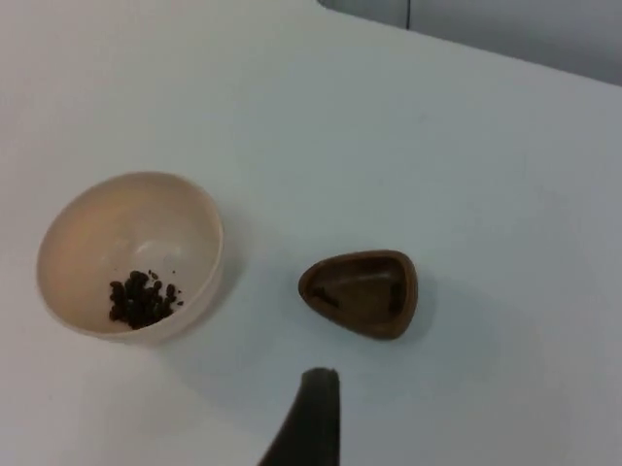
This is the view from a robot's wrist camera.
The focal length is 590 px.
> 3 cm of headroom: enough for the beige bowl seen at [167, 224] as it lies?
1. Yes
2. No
2
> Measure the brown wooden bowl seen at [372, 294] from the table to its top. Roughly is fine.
3 cm
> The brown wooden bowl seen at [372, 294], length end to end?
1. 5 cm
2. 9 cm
2
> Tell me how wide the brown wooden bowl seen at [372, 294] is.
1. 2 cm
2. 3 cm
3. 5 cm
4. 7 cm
4
